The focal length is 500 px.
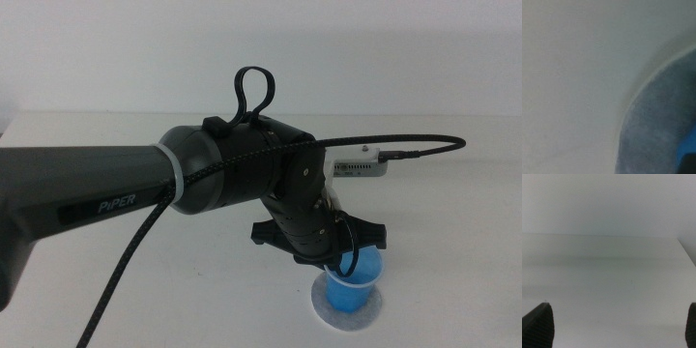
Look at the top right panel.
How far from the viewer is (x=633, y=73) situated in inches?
6.67

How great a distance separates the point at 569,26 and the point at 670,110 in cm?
4.3

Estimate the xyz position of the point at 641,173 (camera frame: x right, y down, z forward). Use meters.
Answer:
(0.011, 0.029, 0.172)

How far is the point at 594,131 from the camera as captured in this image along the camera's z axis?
6.71 inches

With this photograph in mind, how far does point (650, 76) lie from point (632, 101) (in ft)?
0.033

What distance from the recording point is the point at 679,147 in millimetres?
170

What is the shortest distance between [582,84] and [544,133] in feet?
0.064

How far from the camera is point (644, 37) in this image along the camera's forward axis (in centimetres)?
16.8

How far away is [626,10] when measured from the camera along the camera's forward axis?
167mm

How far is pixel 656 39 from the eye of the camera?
0.552 feet

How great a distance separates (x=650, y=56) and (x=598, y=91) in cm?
2.0

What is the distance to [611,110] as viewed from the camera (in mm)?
170

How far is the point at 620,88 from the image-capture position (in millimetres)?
169

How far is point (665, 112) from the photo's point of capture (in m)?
0.169

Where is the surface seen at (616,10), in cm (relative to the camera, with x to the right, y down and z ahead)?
(0.2, -2.5, 16.6)

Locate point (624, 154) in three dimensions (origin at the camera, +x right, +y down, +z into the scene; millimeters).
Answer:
(5, 23, 171)
